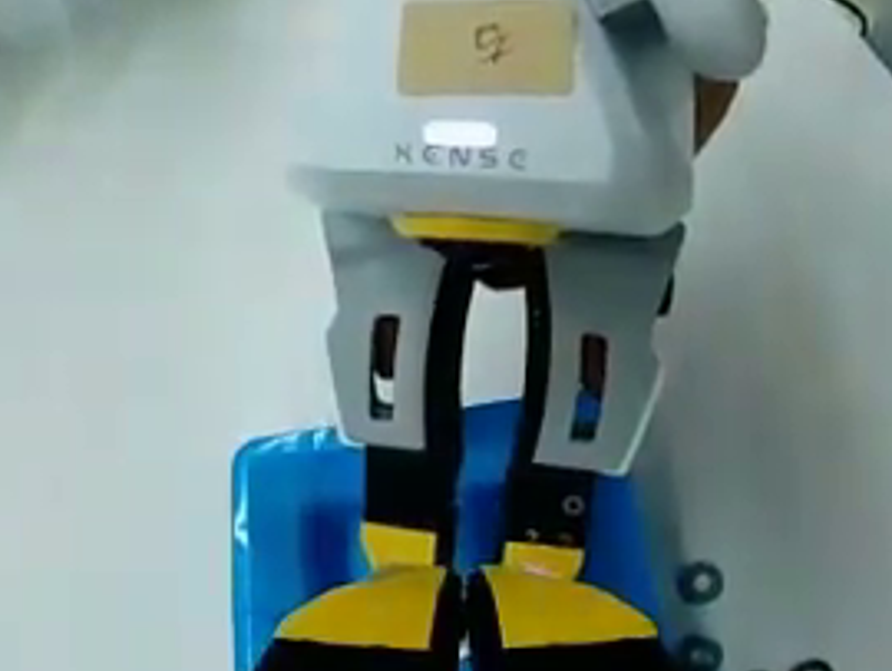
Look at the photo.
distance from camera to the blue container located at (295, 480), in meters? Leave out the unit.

0.225

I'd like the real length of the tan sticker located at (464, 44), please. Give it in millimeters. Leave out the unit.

25

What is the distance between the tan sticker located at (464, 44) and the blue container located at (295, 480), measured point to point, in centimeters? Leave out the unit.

17.6

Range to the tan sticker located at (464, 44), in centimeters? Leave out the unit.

9.7

